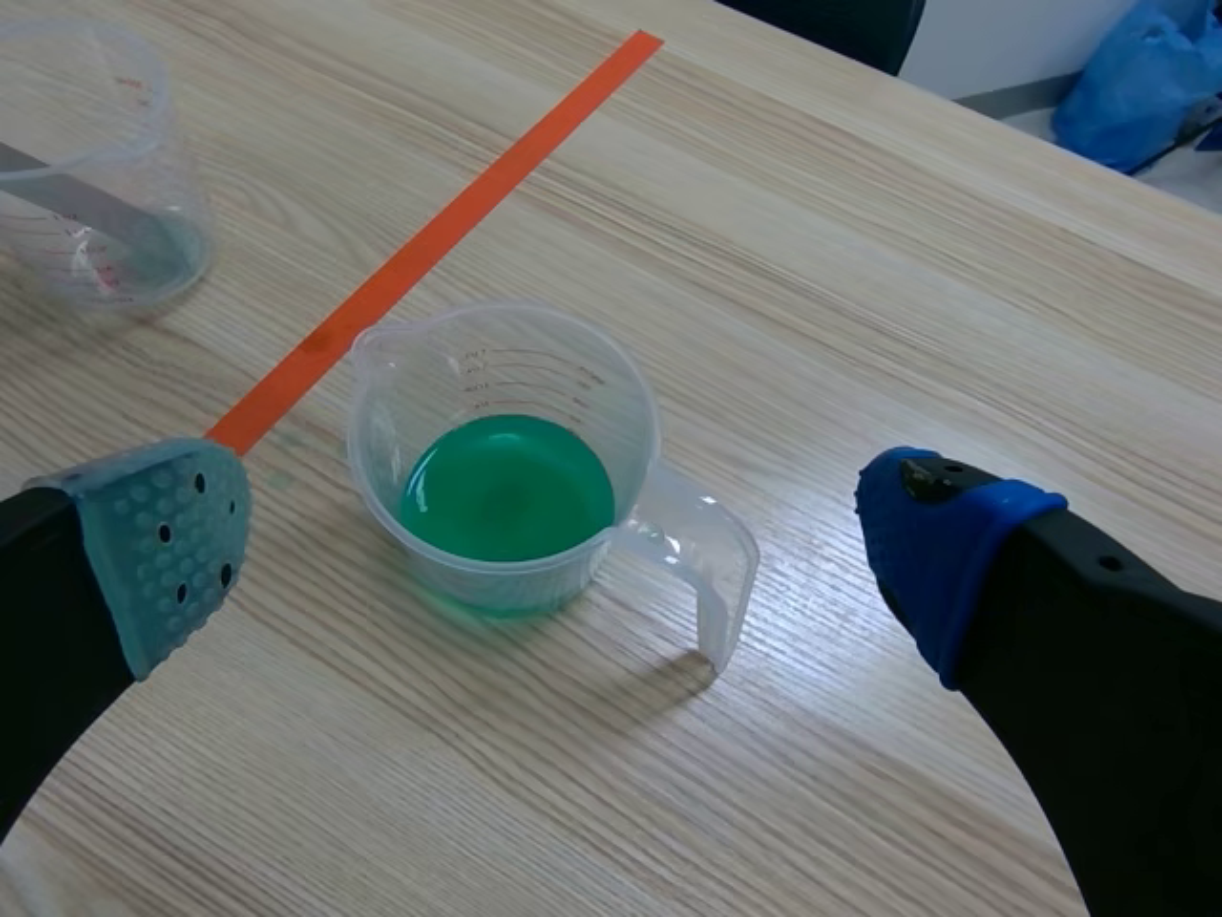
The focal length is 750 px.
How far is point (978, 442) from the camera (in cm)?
34.7
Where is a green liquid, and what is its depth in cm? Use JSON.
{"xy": [510, 488], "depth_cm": 29.2}
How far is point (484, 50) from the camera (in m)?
0.449
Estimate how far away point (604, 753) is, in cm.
26.3
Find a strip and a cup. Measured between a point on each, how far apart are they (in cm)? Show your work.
Strip: pixel (273, 396), depth ≈ 31.9 cm
Cup: pixel (455, 367), depth ≈ 25.8 cm
Gap across the image ≈ 9.2 cm
Depth gap = 31.9 − 25.8 = 6.1 cm
Distance = √(gap across the image² + depth gap²) = √(9.2² + 6.1²) = 11.0 cm
